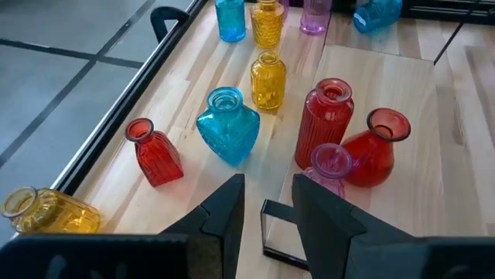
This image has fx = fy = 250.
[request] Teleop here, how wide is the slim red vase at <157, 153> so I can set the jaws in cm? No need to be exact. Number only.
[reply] 5
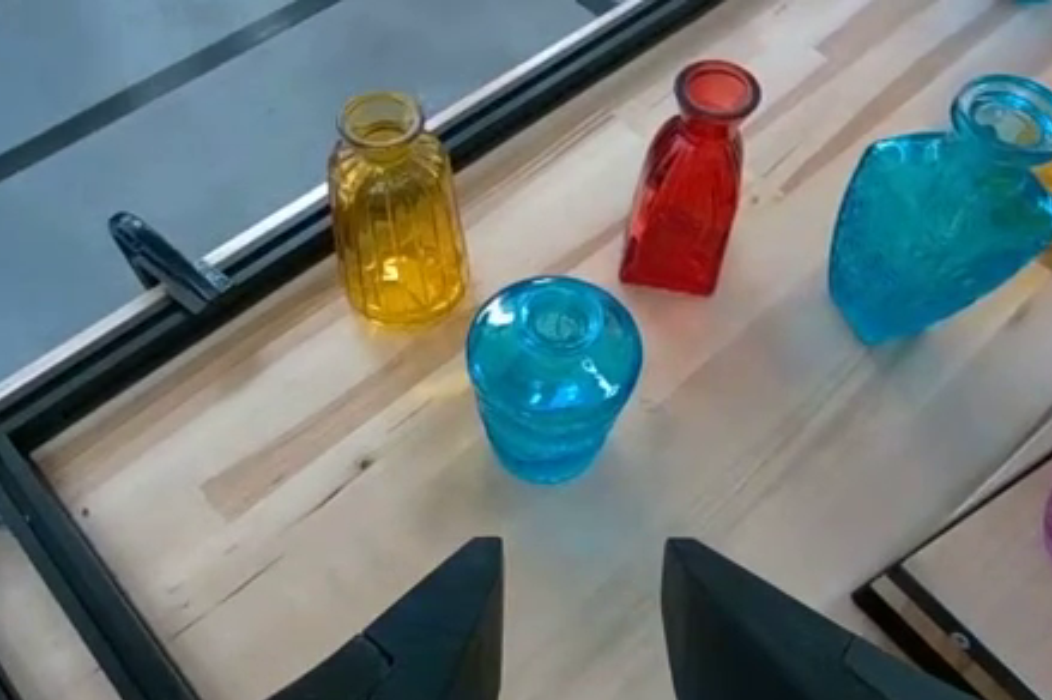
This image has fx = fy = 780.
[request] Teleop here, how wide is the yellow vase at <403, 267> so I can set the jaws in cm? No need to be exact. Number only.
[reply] 5
